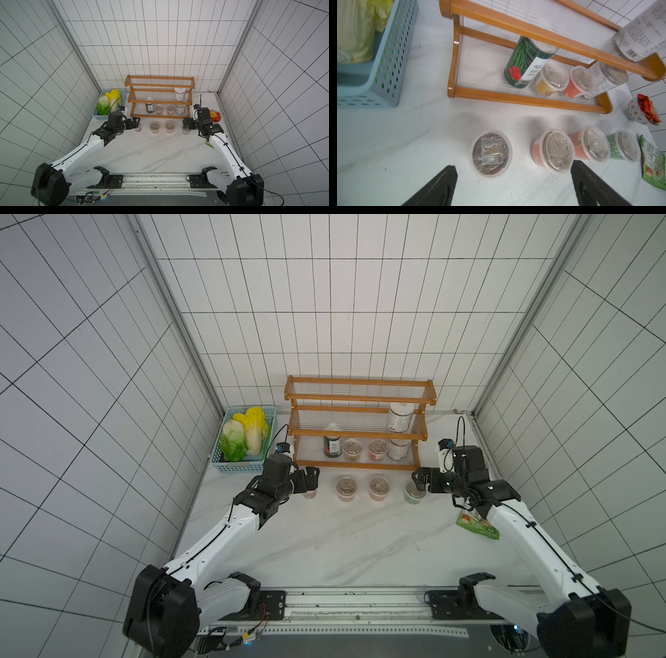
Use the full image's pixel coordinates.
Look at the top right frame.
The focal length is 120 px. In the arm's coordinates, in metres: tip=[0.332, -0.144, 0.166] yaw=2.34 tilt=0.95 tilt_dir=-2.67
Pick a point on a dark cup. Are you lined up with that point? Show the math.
Dark cup: at (490, 153)
Going straight down, the gripper lands at: (483, 164)
Gap right in the picture ≈ 0.011 m
Gap up in the picture ≈ 0.013 m
Picture right, in the arm's axes = (cos(yaw), sin(yaw)) = (cos(2.34), sin(2.34)) = (-0.696, 0.718)
Picture up, in the arm's axes = (-sin(yaw), cos(yaw)) = (-0.718, -0.696)
Move = gap right × picture right + gap up × picture up = 0.011 × (-0.696, 0.718) + 0.013 × (-0.718, -0.696) = (-0.017, -0.001) m
Target = tip + move = (0.332, -0.144) + (-0.017, -0.001) = (0.315, -0.145) m
Distance to move = √((-0.017)² + (-0.001)²) = 0.017 m
Lined up (within 0.02 m)? 0.017 < 0.02, so yes
